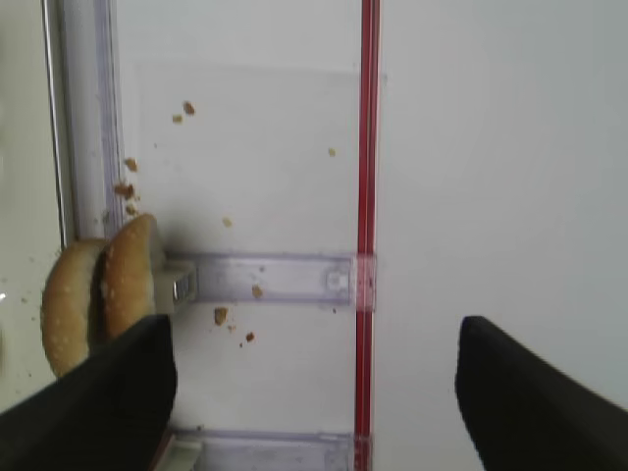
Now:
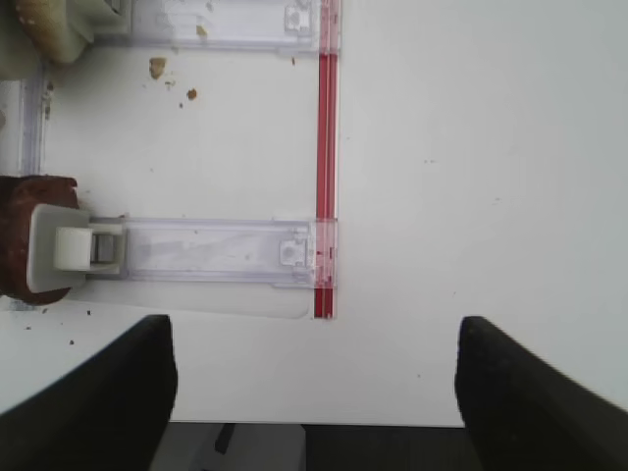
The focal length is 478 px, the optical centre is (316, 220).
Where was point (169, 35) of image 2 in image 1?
[229, 293]
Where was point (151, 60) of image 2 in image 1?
[215, 310]
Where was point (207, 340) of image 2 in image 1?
out of view
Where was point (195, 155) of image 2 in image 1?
[253, 384]
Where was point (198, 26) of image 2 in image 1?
[254, 287]
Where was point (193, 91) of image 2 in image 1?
[251, 335]
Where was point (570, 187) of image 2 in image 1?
hidden
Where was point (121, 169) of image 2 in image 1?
[196, 393]
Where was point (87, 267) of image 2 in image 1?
out of view
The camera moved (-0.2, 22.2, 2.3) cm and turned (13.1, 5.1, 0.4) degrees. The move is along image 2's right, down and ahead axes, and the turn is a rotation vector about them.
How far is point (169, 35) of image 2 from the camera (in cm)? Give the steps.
Same point in image 1: (229, 293)
Lens distortion: small
Without the rotation = (229, 293) rotated by (-13.1, -5.1, -0.4) degrees = (178, 415)
Shift in y = 415 - 35 = 380 px
Pixels from centre = 415 - 220 = 195 px
Depth = (focal length * move down - pixels from centre * move ahead) / shift = (478 * 22.2 - 195 * 2.3) / 380 = (10611.6 - 448.5) / 380 = 10163.1 / 380 = 26.7 cm
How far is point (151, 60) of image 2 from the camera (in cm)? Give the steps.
Same point in image 1: (215, 310)
Lens distortion: small
Without the rotation = (215, 310) rotated by (-13.1, -5.1, -0.4) degrees = (161, 435)
Shift in y = 435 - 60 = 375 px
Pixels from centre = 435 - 220 = 215 px
Depth = (focal length * move down - pixels from centre * move ahead) / shift = (478 * 22.2 - 215 * 2.3) / 375 = (10611.6 - 494.5) / 375 = 10117.1 / 375 = 27.0 cm
